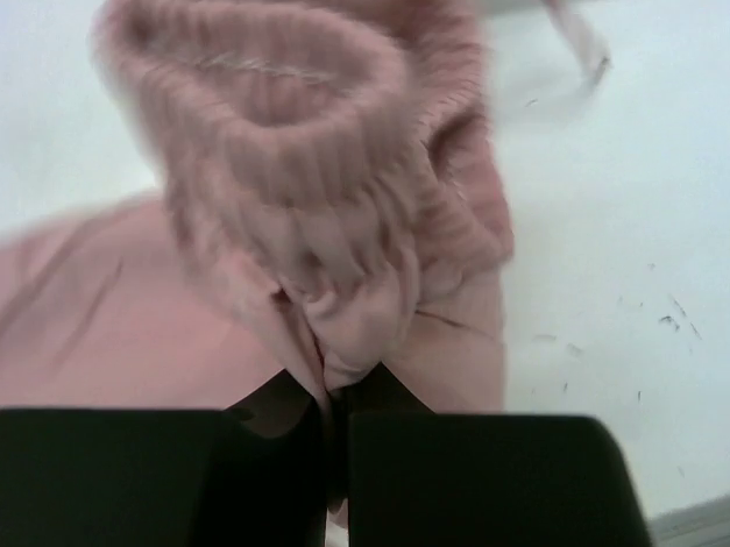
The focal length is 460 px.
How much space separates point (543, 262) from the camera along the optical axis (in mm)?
309

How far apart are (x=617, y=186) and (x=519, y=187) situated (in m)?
0.067

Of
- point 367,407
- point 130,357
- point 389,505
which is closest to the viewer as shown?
point 389,505

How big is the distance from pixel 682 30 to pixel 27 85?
17.77 inches

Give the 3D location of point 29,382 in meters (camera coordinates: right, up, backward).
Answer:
(-0.224, -0.073, -0.299)

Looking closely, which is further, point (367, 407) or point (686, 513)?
point (686, 513)

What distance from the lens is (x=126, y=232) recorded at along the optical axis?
304 millimetres

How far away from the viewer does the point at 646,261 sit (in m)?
0.309

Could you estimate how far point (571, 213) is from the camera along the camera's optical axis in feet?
1.017

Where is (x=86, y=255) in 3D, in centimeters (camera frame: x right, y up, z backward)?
(-18.8, 1.2, -30.5)

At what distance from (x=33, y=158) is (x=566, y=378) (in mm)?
394

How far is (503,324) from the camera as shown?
1.011 ft

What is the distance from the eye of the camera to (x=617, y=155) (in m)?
0.311

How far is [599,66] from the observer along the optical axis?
0.312 meters

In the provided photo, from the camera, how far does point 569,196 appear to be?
310mm

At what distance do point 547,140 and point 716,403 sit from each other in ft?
0.701

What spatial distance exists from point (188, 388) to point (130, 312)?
6.4 cm

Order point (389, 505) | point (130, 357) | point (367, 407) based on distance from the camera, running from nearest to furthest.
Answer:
1. point (389, 505)
2. point (367, 407)
3. point (130, 357)

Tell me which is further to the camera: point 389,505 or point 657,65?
point 657,65

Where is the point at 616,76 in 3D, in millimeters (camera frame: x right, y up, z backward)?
(172, 135, -312)

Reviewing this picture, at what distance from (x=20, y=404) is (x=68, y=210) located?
0.440 ft

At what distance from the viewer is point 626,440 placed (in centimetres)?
30.7

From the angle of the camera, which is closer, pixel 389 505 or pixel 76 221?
pixel 389 505
